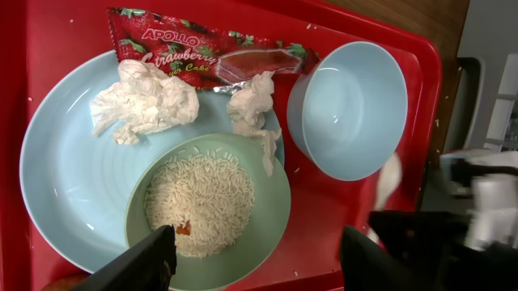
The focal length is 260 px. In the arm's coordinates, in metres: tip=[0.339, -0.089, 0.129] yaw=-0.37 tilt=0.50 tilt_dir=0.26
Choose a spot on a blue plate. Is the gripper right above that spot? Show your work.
Blue plate: at (82, 170)
Going straight down, the gripper lands at: (194, 162)
Gap right in the picture: about -0.079 m
Gap up in the picture: about -0.001 m
Picture right, in the arm's axes = (cos(yaw), sin(yaw)) = (cos(-0.37), sin(-0.37)) = (0.932, -0.362)
Picture up, in the arm's axes = (-sin(yaw), cos(yaw)) = (0.362, 0.932)
Move = gap right * picture right + gap up * picture up = -0.079 * (0.932, -0.362) + (-0.001) * (0.362, 0.932) = (-0.074, 0.028) m
New position = tip + move = (0.339, -0.089) + (-0.074, 0.028) = (0.265, -0.061) m
Length of the move = sqrt((-0.074)^2 + 0.028^2) = 0.079 m
Lined up (within 0.02 m)? 0.079 >= 0.02, so no
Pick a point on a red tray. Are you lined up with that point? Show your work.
Red tray: at (63, 28)
Going straight down, the gripper lands at: (194, 162)
Gap right in the picture: about -0.081 m
Gap up in the picture: about 0.096 m
Picture right, in the arm's axes = (cos(yaw), sin(yaw)) = (cos(-0.37), sin(-0.37)) = (0.932, -0.362)
Picture up, in the arm's axes = (-sin(yaw), cos(yaw)) = (0.362, 0.932)
Move = gap right * picture right + gap up * picture up = -0.081 * (0.932, -0.362) + 0.096 * (0.362, 0.932) = (-0.041, 0.119) m
New position = tip + move = (0.339, -0.089) + (-0.041, 0.119) = (0.298, 0.030) m
Length of the move = sqrt((-0.041)^2 + 0.119^2) = 0.126 m
Lined up (within 0.02 m)? 0.126 >= 0.02, so no
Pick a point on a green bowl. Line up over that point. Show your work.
Green bowl: at (209, 273)
Going straight down, the gripper lands at: (194, 162)
Gap right in the picture: about 0.004 m
Gap up in the picture: about -0.084 m
Picture right, in the arm's axes = (cos(yaw), sin(yaw)) = (cos(-0.37), sin(-0.37)) = (0.932, -0.362)
Picture up, in the arm's axes = (-sin(yaw), cos(yaw)) = (0.362, 0.932)
Move = gap right * picture right + gap up * picture up = 0.004 * (0.932, -0.362) + (-0.084) * (0.362, 0.932) = (-0.027, -0.080) m
New position = tip + move = (0.339, -0.089) + (-0.027, -0.080) = (0.312, -0.169) m
Length of the move = sqrt((-0.027)^2 + (-0.080)^2) = 0.084 m
Lined up before moving (within 0.02 m)? 0.084 >= 0.02, so no
